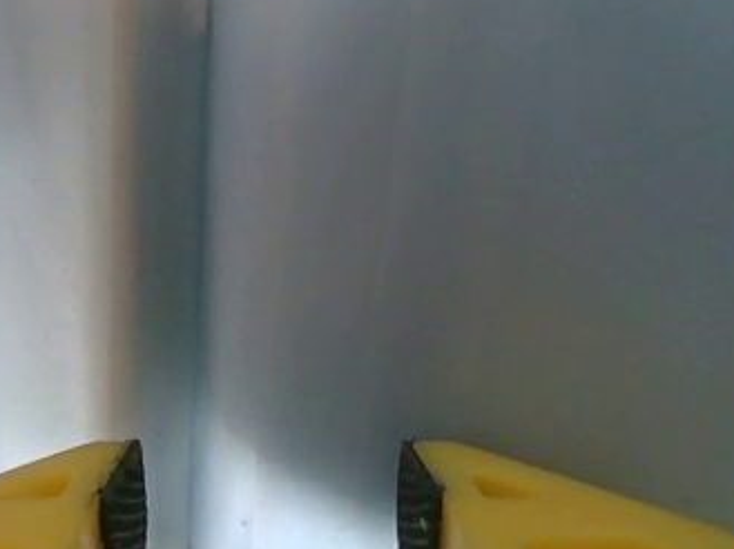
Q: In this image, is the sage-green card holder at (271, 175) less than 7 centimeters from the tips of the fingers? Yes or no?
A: Yes.
